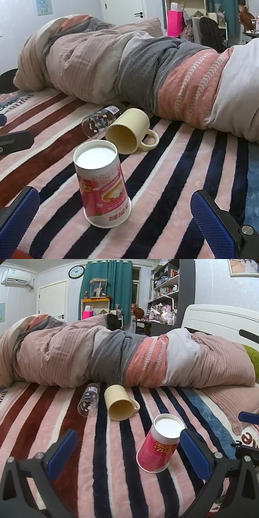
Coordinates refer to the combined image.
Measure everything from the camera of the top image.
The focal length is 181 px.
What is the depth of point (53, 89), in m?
0.856
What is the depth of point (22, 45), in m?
2.028
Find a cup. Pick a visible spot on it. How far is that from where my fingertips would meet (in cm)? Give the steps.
Where the fingertips would meet: at (114, 187), depth ≈ 12.9 cm
Cup: at (103, 184), depth ≈ 21.5 cm
Ahead = object depth − fingertip depth = 21.5 − 12.9 = 8.6 cm
Right of the fingertips ≈ -1.3 cm
Down from the fingertips ≈ 2.0 cm
Straight-line distance = √(ahead² + right² + down²) = √(8.6² + (-1.3)² + 2.0²) = 8.9 cm
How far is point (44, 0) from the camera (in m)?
1.999
